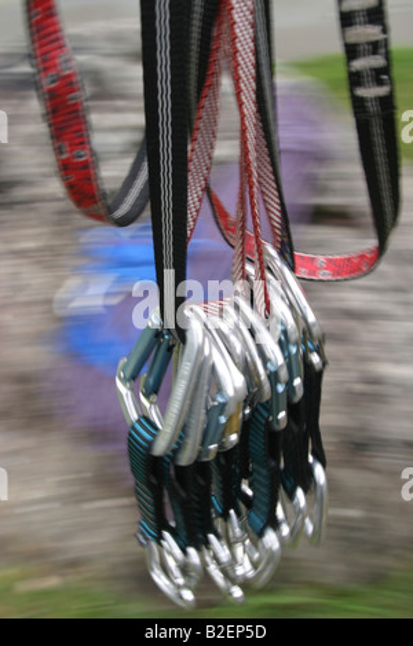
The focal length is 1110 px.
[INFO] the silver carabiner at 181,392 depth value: 0.758 metres
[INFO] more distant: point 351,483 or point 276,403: Point 351,483
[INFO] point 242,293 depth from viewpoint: 0.815 metres
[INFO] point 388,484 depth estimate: 1.042 metres
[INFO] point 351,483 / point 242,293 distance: 0.306 metres
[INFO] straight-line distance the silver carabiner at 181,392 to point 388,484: 0.356 metres
